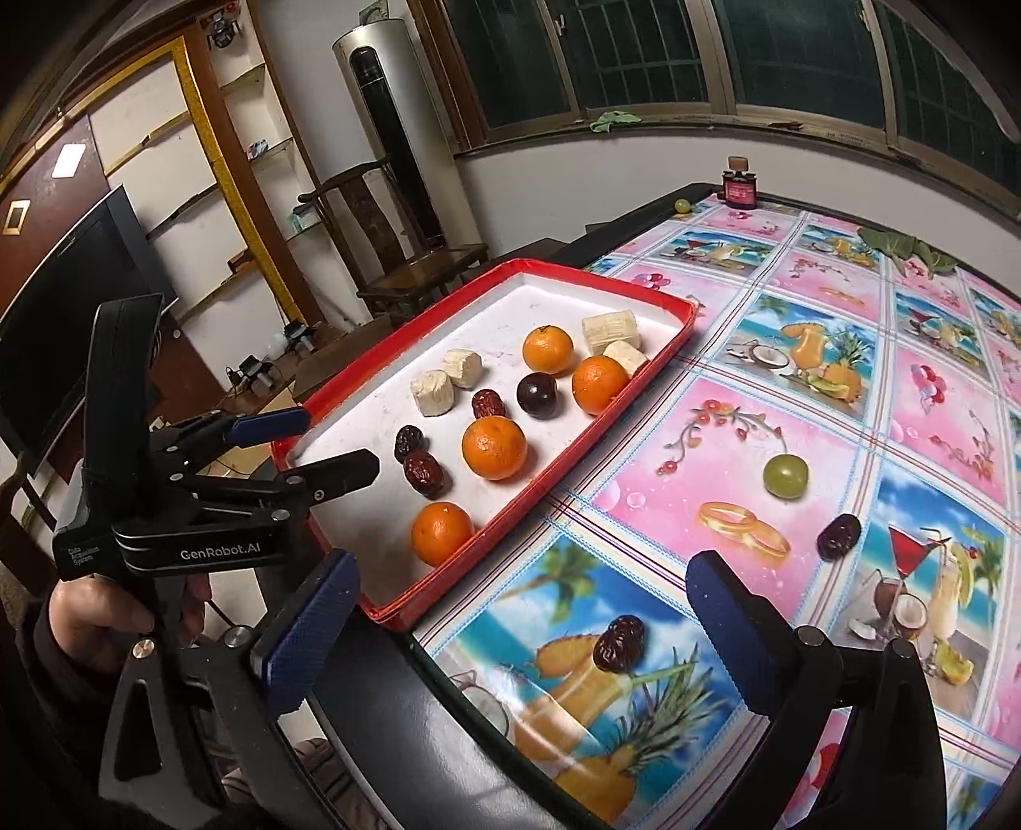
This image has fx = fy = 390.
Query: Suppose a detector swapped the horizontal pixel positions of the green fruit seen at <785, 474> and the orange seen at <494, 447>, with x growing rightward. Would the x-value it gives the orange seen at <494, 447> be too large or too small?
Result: Too large
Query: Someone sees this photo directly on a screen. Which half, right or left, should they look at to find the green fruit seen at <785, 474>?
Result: Right
